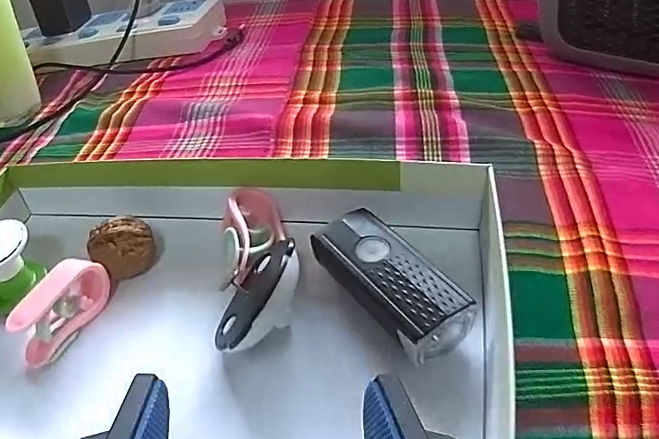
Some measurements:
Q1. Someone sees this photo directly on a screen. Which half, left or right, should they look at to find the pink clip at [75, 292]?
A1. left

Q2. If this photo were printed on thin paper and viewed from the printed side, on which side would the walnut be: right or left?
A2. left

